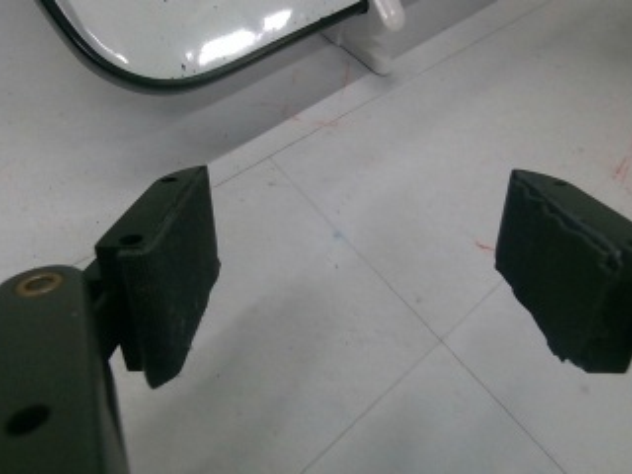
Judging by depth only, is pixel <127, 158> nearer to the viewer than pixel <524, 409>? Yes or no?
Answer: No
Depth of pixel <176, 87> from the viewer? Measure in mm.
Answer: Pixel <176, 87> sits about 141 millimetres away.
Distance from pixel <342, 291> to pixel <192, 210>? Measure in mm.
Answer: About 63 millimetres, straight-line.
Checking: how far is pixel <342, 291> from my camera right now? Measure in mm.
Answer: 142 millimetres, roughly.
Which of pixel <192, 210> and pixel <439, 336> is the camera farther from?
Answer: Pixel <439, 336> is the more distant one.
Tell me if pixel <395, 305> is nearer to the camera than 90 millimetres. Yes or no?
Answer: No
